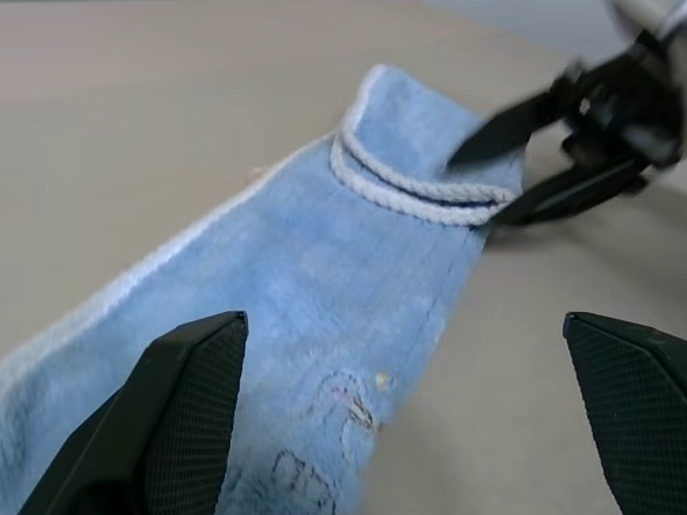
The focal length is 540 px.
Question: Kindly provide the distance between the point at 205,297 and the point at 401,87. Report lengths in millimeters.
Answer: About 197 millimeters.

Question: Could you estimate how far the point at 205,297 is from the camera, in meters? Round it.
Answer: About 0.19 meters from the camera.

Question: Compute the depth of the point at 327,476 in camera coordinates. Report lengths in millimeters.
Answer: Looks like 138 millimeters.

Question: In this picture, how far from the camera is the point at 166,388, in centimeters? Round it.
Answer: The depth is 7 centimeters.

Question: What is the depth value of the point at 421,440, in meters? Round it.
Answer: Roughly 0.16 meters from the viewpoint.

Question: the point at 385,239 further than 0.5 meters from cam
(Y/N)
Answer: N

